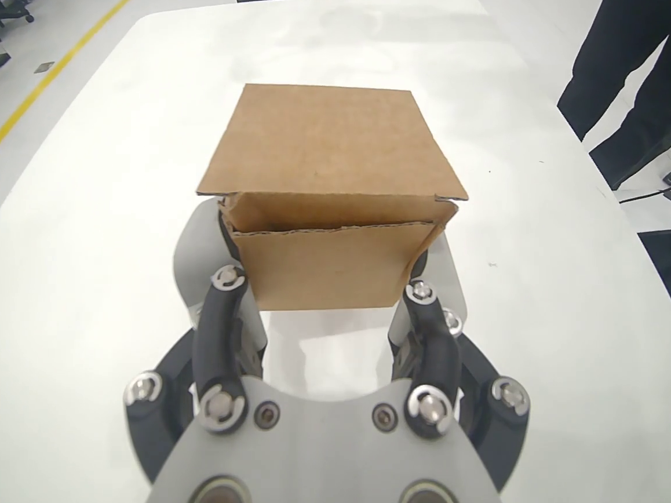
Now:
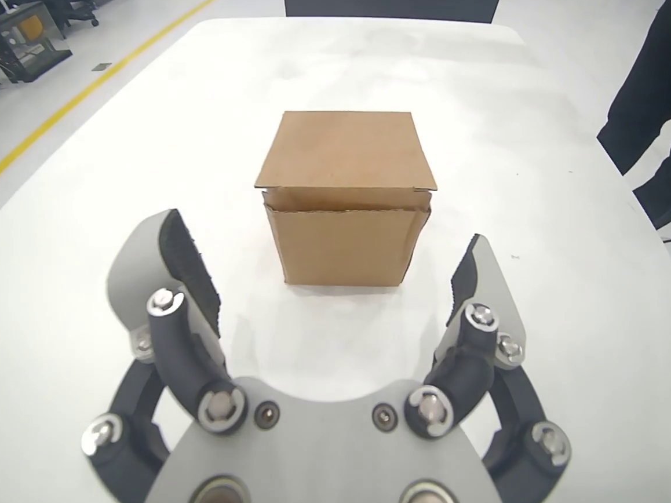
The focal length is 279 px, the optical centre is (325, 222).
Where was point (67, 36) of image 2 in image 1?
[2, 38]
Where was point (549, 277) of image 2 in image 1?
[525, 282]
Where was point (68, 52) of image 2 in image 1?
[6, 56]
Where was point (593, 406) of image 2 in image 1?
[572, 408]
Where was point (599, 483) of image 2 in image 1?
[581, 481]
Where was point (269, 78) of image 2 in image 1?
[223, 82]
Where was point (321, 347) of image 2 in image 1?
[312, 387]
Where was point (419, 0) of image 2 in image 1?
out of view
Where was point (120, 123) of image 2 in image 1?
[67, 156]
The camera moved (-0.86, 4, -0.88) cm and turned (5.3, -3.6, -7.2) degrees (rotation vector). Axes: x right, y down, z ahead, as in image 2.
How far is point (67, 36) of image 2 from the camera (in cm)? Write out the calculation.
Same point in image 1: (2, 38)
Lens distortion: too large to triangulate
Estimated depth ≈ 247.4 cm
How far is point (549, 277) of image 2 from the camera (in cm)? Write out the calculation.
Same point in image 1: (525, 282)
Lens distortion: too large to triangulate
Estimated depth ≈ 18.9 cm
